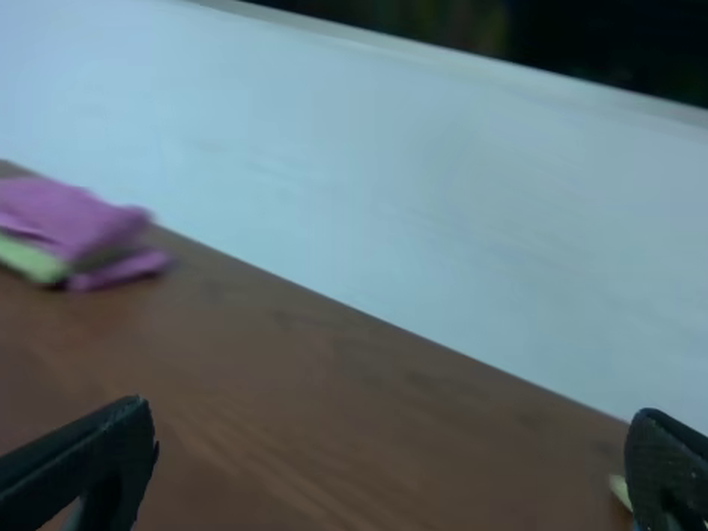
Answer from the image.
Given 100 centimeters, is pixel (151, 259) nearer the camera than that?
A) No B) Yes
B) Yes
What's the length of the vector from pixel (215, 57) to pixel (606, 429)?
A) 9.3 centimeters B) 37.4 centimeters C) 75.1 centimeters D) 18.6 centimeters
C) 75.1 centimeters
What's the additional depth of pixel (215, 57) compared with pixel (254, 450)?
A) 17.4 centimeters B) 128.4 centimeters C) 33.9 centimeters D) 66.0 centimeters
C) 33.9 centimeters
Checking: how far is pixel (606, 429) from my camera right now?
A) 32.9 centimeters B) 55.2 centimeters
B) 55.2 centimeters
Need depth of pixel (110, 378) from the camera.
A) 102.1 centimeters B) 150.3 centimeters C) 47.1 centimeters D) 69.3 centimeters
C) 47.1 centimeters
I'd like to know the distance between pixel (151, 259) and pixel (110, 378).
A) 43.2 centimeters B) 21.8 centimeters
B) 21.8 centimeters
